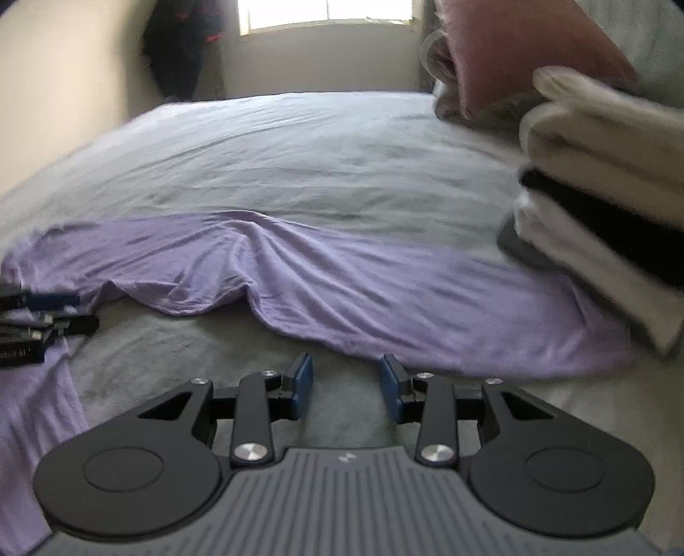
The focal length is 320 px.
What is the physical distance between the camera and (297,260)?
0.246m

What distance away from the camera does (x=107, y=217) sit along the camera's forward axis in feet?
1.121

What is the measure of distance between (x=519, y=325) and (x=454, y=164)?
0.300 m

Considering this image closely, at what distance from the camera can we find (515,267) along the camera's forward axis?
23.6 cm

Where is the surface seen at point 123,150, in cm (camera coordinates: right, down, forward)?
(-63.5, -38.2, 68.8)

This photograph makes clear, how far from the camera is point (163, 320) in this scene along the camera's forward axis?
0.194 m

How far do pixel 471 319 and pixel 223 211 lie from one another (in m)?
0.264

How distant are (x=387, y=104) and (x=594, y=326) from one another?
0.931 metres

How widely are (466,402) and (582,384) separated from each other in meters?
0.125

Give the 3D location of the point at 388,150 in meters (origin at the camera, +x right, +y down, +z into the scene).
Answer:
(0.068, -0.209, 0.465)

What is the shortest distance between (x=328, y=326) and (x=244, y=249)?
117 mm

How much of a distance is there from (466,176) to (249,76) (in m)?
2.478

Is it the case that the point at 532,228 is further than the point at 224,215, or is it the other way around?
the point at 224,215

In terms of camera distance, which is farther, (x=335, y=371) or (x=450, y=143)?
(x=450, y=143)

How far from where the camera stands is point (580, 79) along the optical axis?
0.485 feet

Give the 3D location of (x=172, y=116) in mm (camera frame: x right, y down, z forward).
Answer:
(-756, -735, 1103)

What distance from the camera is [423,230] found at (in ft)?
0.911

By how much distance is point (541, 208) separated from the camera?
21.2 centimetres

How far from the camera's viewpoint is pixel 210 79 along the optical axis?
79.81 inches

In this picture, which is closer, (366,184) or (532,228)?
(532,228)

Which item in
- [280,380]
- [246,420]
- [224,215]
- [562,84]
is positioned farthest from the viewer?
[224,215]

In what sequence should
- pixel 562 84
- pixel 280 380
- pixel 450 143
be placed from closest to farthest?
pixel 280 380 → pixel 562 84 → pixel 450 143

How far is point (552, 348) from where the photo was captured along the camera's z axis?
0.554 feet
